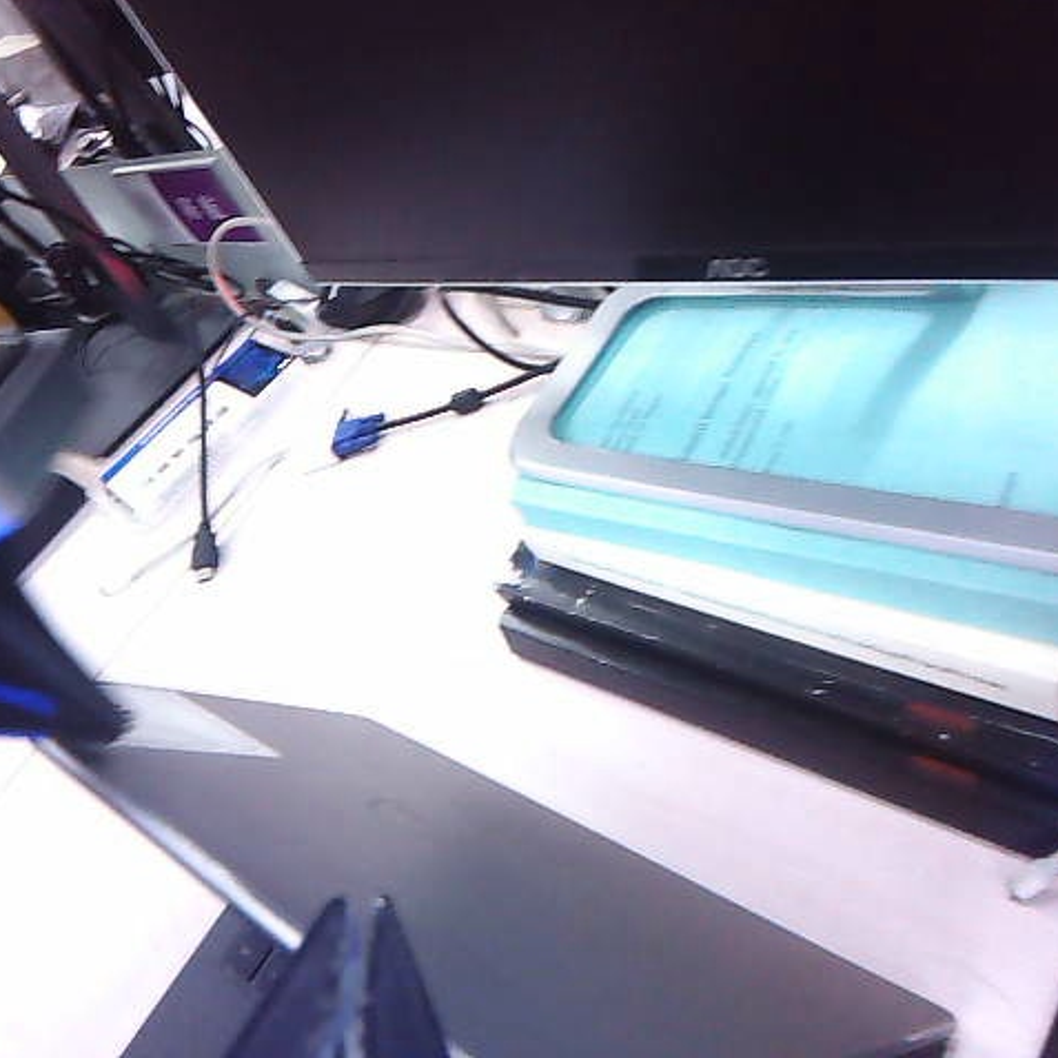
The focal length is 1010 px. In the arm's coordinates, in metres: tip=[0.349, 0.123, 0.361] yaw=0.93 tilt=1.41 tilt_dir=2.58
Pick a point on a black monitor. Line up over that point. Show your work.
Black monitor: at (730, 271)
Going straight down, the gripper lands: below the picture
Error right in the picture ≈ 0.052 m
Error up in the picture ≈ 0.297 m
Picture right, in the arm's axes = (cos(yaw), sin(yaw)) = (cos(0.93), sin(0.93)) = (0.598, 0.802)
Picture up, in the arm's axes = (-sin(yaw), cos(yaw)) = (-0.802, 0.598)
Move = error right × picture right + error up × picture up = 0.052 × (0.598, 0.802) + 0.297 × (-0.802, 0.598) = (-0.207, 0.219) m
Goal = tip + move = (0.349, 0.123) + (-0.207, 0.219) = (0.142, 0.342) m
Length of the move = √((-0.207)² + 0.219²) = 0.301 m
Lined up before moving (within 0.02 m)? 0.301 ≥ 0.02, so no
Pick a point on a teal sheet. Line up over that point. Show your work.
Teal sheet: at (848, 393)
Going straight down, the gripper lands: below the picture
Error right in the picture ≈ 0.082 m
Error up in the picture ≈ 0.317 m
Picture right, in the arm's axes = (cos(yaw), sin(yaw)) = (cos(0.93), sin(0.93)) = (0.598, 0.802)
Picture up, in the arm's axes = (-sin(yaw), cos(yaw)) = (-0.802, 0.598)
Move = error right × picture right + error up × picture up = 0.082 × (0.598, 0.802) + 0.317 × (-0.802, 0.598) = (-0.205, 0.255) m
Goal = tip + move = (0.349, 0.123) + (-0.205, 0.255) = (0.144, 0.378) m
Length of the move = √((-0.205)² + 0.255²) = 0.327 m
Lined up before moving (within 0.02 m)? 0.327 ≥ 0.02, so no
